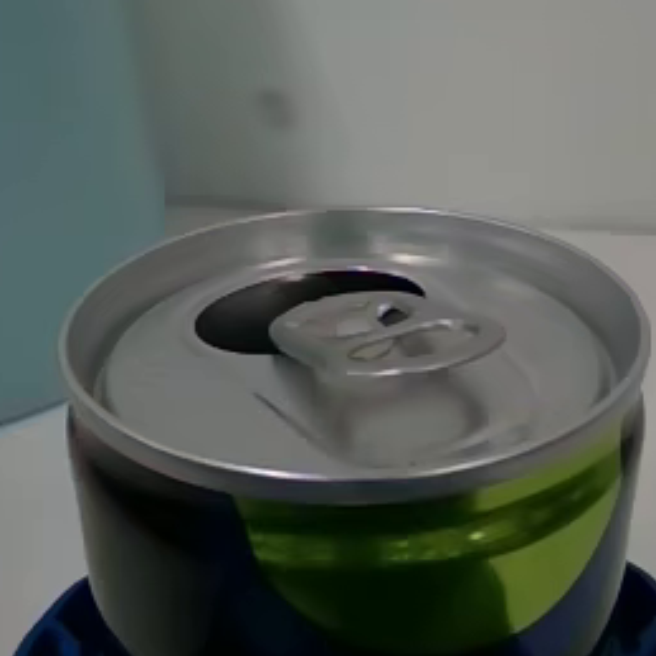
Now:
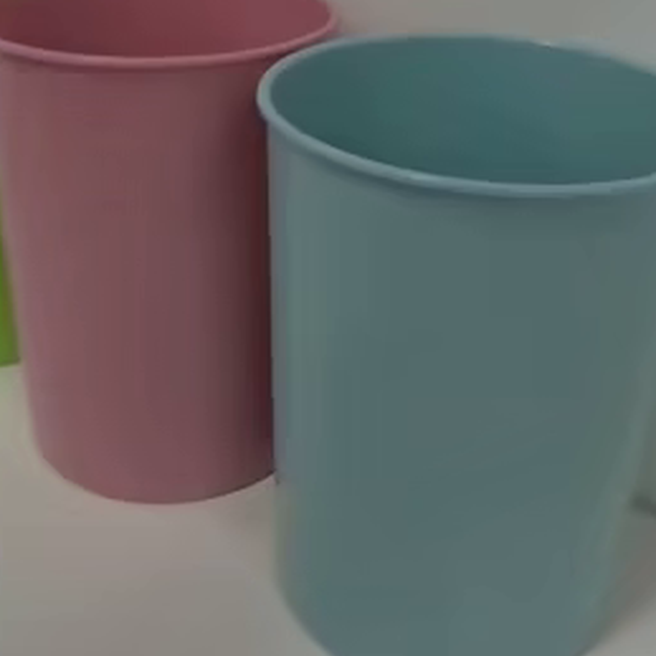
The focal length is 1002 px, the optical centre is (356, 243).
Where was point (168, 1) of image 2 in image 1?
out of view
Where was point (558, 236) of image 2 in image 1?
out of view
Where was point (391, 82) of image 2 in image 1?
out of view
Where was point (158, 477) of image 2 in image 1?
out of view
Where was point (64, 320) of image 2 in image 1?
out of view
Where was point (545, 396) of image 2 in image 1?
out of view
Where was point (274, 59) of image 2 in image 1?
out of view
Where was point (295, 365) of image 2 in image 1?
out of view
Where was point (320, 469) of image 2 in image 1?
out of view
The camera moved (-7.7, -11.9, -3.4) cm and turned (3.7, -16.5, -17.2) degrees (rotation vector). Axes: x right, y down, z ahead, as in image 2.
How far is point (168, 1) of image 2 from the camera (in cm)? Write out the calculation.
In image 1: out of view, so can't triangulate
Estimated depth ≈ 51.8 cm
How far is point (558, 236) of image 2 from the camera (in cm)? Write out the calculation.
In image 1: out of view, so can't triangulate
Estimated depth ≈ 28.8 cm
